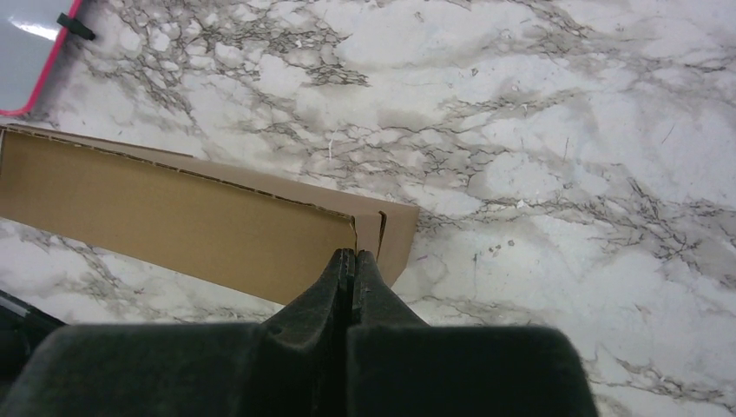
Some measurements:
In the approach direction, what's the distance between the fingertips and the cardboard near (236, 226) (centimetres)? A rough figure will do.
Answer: About 4 cm along the axis.
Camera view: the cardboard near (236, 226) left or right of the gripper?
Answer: Going by the photo, left.
